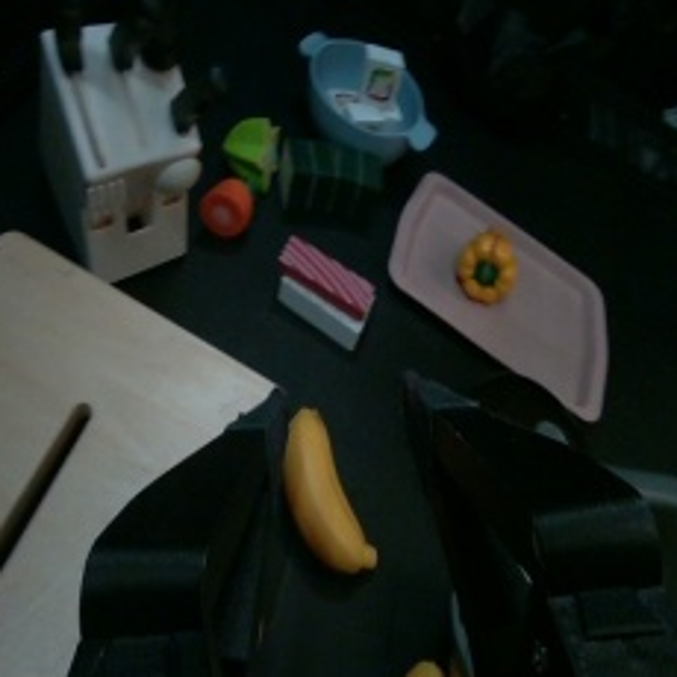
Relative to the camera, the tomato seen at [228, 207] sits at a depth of 0.376 m.
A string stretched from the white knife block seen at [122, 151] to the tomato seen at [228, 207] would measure 0.116 m.
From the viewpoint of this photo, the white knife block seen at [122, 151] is 0.265 m away.
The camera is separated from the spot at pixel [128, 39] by 0.254 m.
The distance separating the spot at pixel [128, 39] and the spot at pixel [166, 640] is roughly 0.261 m.
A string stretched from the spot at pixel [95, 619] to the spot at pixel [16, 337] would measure 0.156 m.
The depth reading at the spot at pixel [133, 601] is 0.069 m.
